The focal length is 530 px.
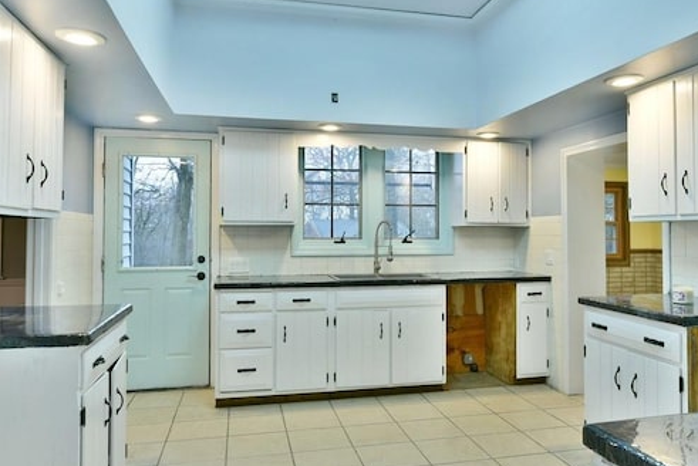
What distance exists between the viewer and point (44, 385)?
6.25ft

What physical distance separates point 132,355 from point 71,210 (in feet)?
4.03

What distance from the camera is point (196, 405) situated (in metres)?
3.94

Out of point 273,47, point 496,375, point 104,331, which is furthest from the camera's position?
point 496,375

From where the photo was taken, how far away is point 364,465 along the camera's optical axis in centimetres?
286

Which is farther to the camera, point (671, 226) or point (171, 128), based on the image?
point (171, 128)

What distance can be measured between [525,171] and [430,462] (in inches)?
106

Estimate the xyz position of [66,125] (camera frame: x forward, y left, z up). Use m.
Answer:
(3.73, 1.91, 0.73)

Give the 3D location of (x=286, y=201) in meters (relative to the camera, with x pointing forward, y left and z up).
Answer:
(4.21, 0.48, 0.25)

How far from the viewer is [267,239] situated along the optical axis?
14.6 feet

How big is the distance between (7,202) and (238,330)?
1990 mm

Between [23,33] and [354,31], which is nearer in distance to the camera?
[23,33]

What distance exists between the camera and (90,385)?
6.71 ft

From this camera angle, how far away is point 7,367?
1.88 m

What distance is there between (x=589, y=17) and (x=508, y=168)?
188cm

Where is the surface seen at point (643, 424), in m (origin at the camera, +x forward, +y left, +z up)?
(1.06, -0.60, -0.39)

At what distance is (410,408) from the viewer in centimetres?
379

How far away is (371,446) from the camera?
3.11 meters

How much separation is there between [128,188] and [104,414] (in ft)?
8.11

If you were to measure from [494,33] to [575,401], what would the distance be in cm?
276

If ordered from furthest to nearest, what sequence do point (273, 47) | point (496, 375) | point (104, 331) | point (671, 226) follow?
1. point (496, 375)
2. point (273, 47)
3. point (671, 226)
4. point (104, 331)

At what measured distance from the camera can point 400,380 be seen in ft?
13.4

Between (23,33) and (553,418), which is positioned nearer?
(23,33)
